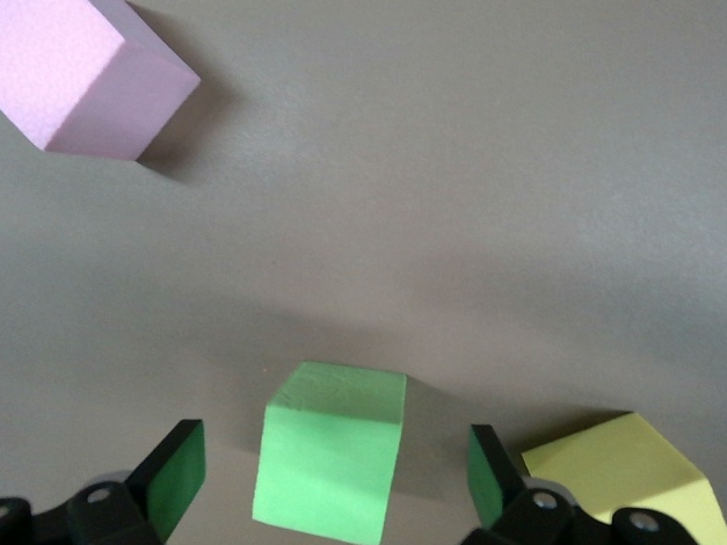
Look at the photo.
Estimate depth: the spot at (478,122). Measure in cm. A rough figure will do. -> 22 cm
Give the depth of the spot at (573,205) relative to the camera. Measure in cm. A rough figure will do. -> 22 cm
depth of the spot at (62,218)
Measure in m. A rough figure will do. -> 0.26 m
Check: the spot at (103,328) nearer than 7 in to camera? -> Nope
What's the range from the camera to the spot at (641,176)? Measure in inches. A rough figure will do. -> 8 in
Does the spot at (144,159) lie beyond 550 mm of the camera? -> Nope
